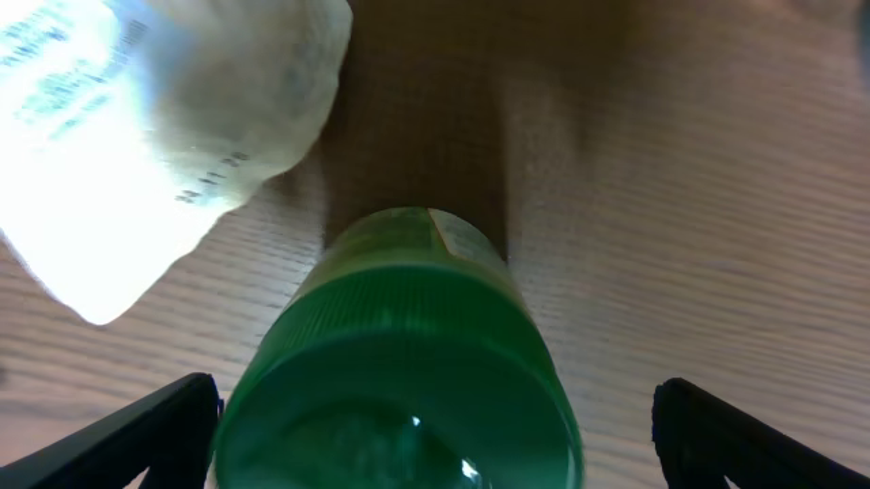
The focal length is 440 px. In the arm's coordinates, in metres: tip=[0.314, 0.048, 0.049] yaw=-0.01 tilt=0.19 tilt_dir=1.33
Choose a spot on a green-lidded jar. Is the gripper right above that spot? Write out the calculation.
Green-lidded jar: pixel (400, 394)
Going straight down, the gripper lands at: (433, 401)
Offset right in the picture ≈ -0.006 m
Offset up in the picture ≈ 0.015 m
Picture right, in the arm's axes = (cos(yaw), sin(yaw)) = (cos(-0.01), sin(-0.01)) = (1.000, -0.010)
Picture up, in the arm's axes = (-sin(yaw), cos(yaw)) = (0.010, 1.000)
Move = offset right * picture right + offset up * picture up = -0.006 * (1.000, -0.010) + 0.015 * (0.010, 1.000) = (-0.006, 0.015) m
Target = tip + move = (0.314, 0.048) + (-0.006, 0.015) = (0.308, 0.063) m
Length of the move = sqrt((-0.006)^2 + 0.015^2) = 0.016 m
Lined up (within 0.02 m)? 0.016 < 0.02, so yes
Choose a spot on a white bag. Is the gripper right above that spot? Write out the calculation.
White bag: pixel (167, 94)
Going straight down, the gripper lands at: (433, 401)
Offset right in the picture ≈ -0.059 m
Offset up in the picture ≈ 0.063 m
Picture right, in the arm's axes = (cos(yaw), sin(yaw)) = (cos(-0.01), sin(-0.01)) = (1.000, -0.010)
Picture up, in the arm's axes = (-sin(yaw), cos(yaw)) = (0.010, 1.000)
Move = offset right * picture right + offset up * picture up = -0.059 * (1.000, -0.010) + 0.063 * (0.010, 1.000) = (-0.058, 0.064) m
Target = tip + move = (0.314, 0.048) + (-0.058, 0.064) = (0.256, 0.112) m
Length of the move = sqrt((-0.058)^2 + 0.064^2) = 0.086 m
Lined up (within 0.02 m)? 0.086 >= 0.02, so no
